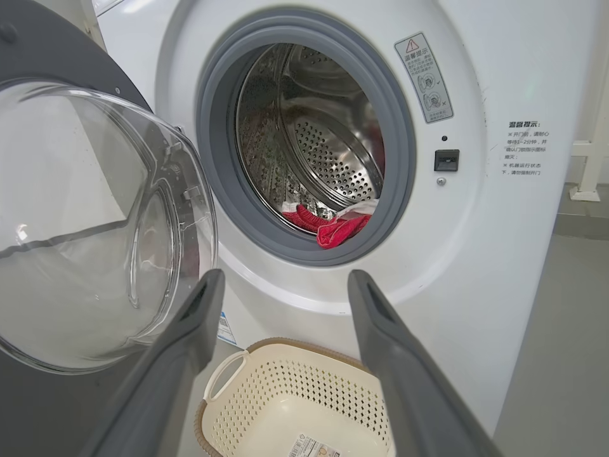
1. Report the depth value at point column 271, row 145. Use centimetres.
about 82.0 centimetres
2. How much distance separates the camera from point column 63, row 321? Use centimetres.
about 24.1 centimetres
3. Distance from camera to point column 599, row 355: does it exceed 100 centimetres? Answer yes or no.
no
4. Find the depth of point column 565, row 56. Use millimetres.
about 255 millimetres
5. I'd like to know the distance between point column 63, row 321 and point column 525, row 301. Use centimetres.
about 45.9 centimetres
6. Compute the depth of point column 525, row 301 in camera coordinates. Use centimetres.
about 34.9 centimetres
